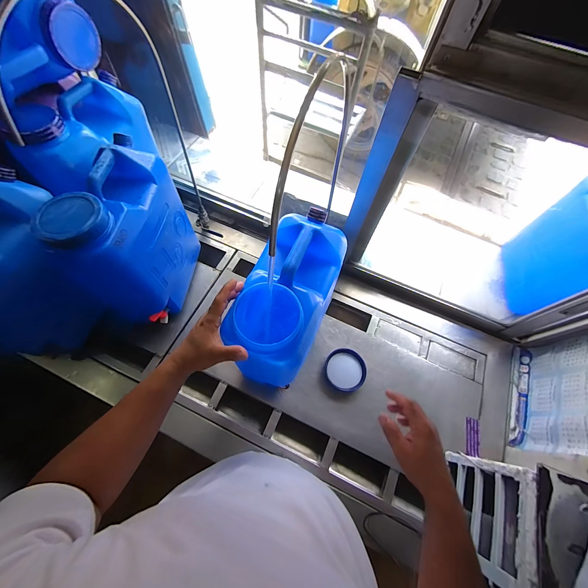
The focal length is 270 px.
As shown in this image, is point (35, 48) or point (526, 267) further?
point (526, 267)

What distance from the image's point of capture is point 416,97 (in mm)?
451

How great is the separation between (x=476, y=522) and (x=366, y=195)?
743 millimetres

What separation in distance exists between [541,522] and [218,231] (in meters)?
1.07

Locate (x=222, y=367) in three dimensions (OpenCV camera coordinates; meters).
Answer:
(-0.205, 0.211, 0.777)

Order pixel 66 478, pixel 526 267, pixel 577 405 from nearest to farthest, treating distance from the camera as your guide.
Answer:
pixel 66 478
pixel 577 405
pixel 526 267

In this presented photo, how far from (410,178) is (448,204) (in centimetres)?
27.2

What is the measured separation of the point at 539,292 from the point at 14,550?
1175 mm

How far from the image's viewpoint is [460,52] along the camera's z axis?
1.348 feet

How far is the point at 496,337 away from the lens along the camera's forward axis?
0.88 meters

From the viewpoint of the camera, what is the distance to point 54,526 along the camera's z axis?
0.22 meters

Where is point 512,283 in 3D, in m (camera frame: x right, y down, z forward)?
(0.765, -0.035, 0.942)

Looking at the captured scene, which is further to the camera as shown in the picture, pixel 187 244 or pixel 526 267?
pixel 526 267

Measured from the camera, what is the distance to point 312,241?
518 mm

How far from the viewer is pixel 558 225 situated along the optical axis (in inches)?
31.13

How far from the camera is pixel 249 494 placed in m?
0.34

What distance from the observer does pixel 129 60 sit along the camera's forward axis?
0.78 m

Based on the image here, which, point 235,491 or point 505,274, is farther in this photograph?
point 505,274

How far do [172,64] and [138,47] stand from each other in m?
0.23

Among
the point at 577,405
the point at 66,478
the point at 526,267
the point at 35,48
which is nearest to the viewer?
the point at 66,478

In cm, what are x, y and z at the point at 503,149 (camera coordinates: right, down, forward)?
(134.3, -92.5, 173.0)

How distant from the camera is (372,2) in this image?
674 millimetres

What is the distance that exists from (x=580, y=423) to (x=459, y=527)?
514 millimetres
